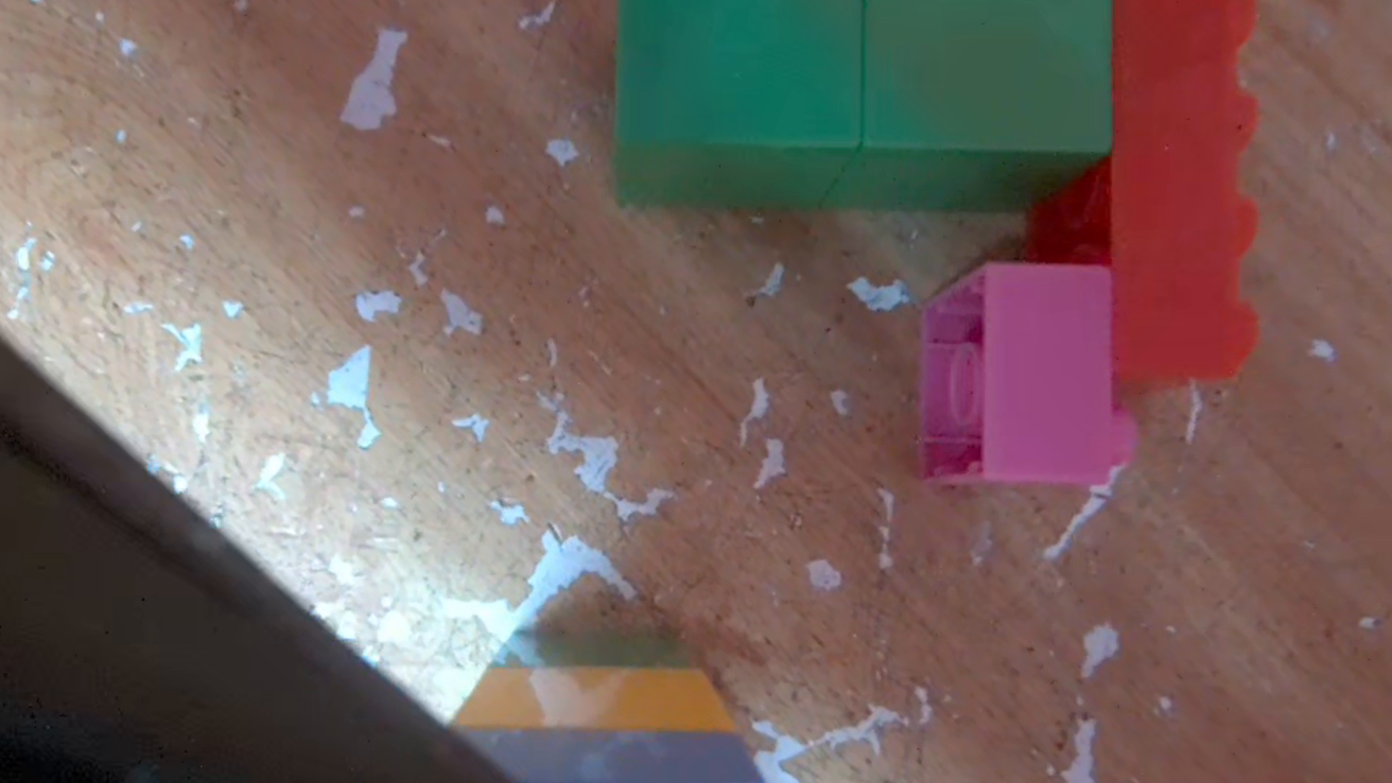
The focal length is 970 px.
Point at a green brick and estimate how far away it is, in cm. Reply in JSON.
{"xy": [741, 9], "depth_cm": 14.9}
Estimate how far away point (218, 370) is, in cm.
17.9
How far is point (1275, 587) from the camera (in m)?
0.174
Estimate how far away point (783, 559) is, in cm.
17.6
